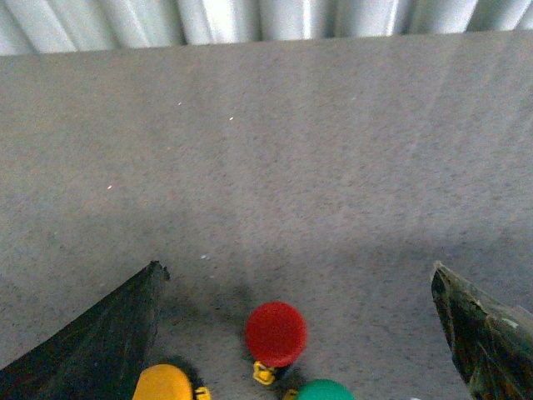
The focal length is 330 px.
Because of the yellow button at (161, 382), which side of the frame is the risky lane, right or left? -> left
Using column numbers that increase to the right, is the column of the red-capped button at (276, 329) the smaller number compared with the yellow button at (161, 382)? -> no
